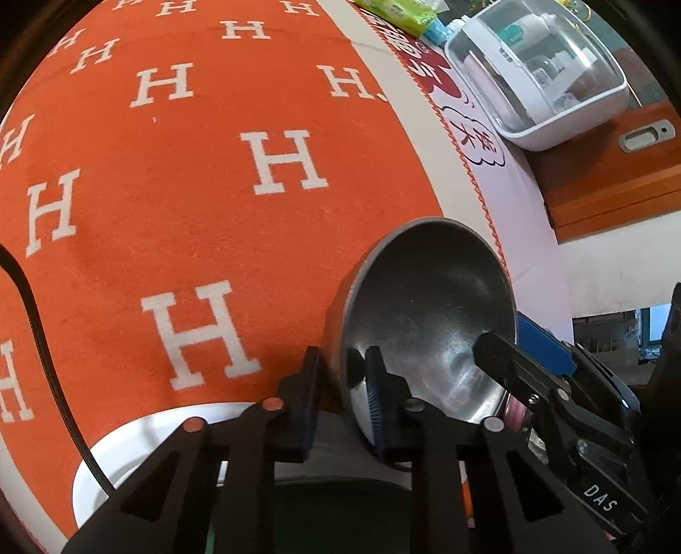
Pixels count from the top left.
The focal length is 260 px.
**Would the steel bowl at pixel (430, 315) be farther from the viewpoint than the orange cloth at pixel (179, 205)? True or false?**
true

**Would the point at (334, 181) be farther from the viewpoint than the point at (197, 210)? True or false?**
true

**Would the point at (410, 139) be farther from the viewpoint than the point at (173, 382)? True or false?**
true

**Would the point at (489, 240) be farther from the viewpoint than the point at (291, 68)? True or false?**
true

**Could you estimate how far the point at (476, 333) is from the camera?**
134 mm

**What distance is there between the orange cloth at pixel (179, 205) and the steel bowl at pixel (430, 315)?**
143 mm

